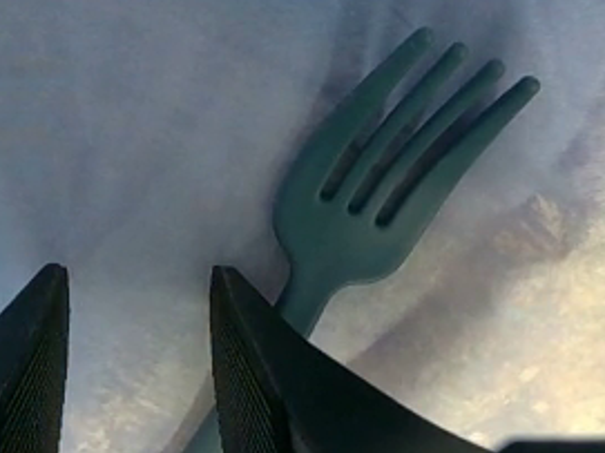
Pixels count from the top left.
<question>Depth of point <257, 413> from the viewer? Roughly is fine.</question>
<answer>Point <257, 413> sits about 9 centimeters away.</answer>
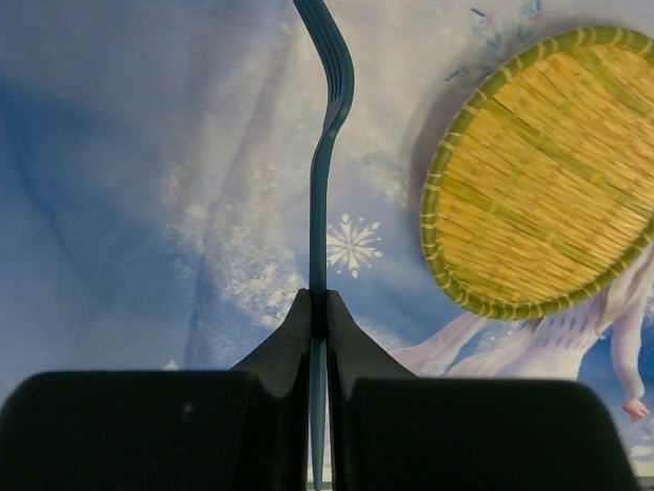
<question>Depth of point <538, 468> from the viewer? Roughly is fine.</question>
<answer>Point <538, 468> sits about 3 centimeters away.</answer>
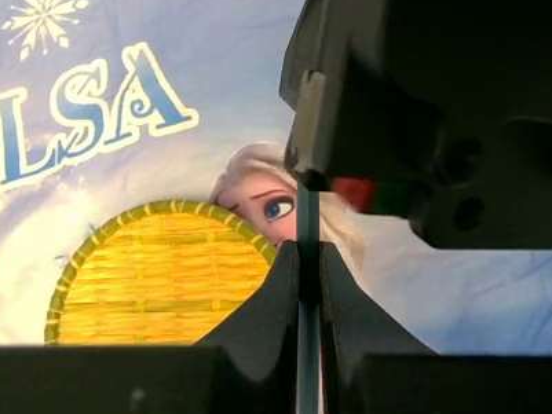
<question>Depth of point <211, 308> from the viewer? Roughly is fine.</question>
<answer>Point <211, 308> sits about 35 centimeters away.</answer>
